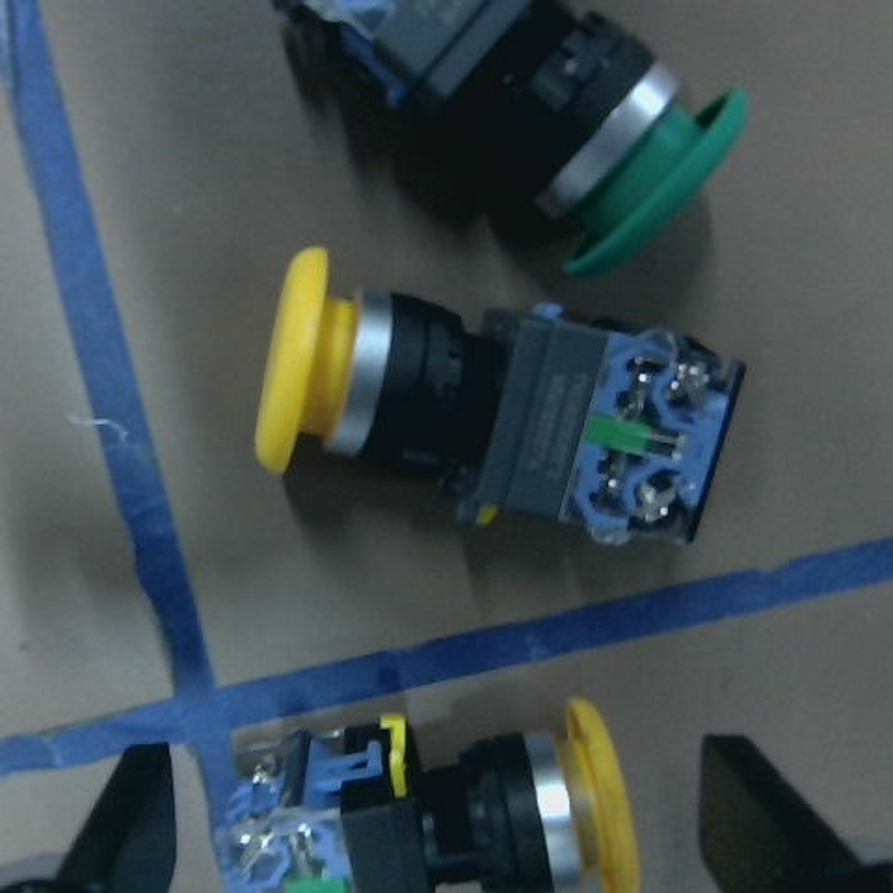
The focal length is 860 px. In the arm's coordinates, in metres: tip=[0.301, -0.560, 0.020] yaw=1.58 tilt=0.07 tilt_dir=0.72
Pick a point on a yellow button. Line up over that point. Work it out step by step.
Yellow button: at (505, 819)
Where the gripper would land: (416, 703)
Gap right in the picture ≈ 0.014 m
Gap up in the picture ≈ -0.009 m
Picture right, in the arm's axes = (cos(yaw), sin(yaw)) = (cos(1.58), sin(1.58)) = (-0.009, 1.000)
Picture up, in the arm's axes = (-sin(yaw), cos(yaw)) = (-1.000, -0.009)
Move = gap right * picture right + gap up * picture up = 0.014 * (-0.009, 1.000) + (-0.009) * (-1.000, -0.009) = (0.009, 0.014) m
Goal = tip + move = (0.301, -0.560) + (0.009, 0.014) = (0.310, -0.546) m
Distance to move = sqrt(0.009^2 + 0.014^2) = 0.017 m
Lined up before moving (within 0.02 m)? 0.017 < 0.02, so yes
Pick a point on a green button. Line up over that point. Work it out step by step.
Green button: at (579, 110)
Where the gripper would land: (416, 703)
Gap right in the picture ≈ 0.023 m
Gap up in the picture ≈ 0.113 m
Picture right, in the arm's axes = (cos(yaw), sin(yaw)) = (cos(1.58), sin(1.58)) = (-0.009, 1.000)
Picture up, in the arm's axes = (-sin(yaw), cos(yaw)) = (-1.000, -0.009)
Move = gap right * picture right + gap up * picture up = 0.023 * (-0.009, 1.000) + 0.113 * (-1.000, -0.009) = (-0.113, 0.022) m
Goal = tip + move = (0.301, -0.560) + (-0.113, 0.022) = (0.188, -0.538) m
Distance to move = sqrt((-0.113)^2 + 0.022^2) = 0.115 m
Lined up before moving (within 0.02 m)? 0.115 >= 0.02, so no
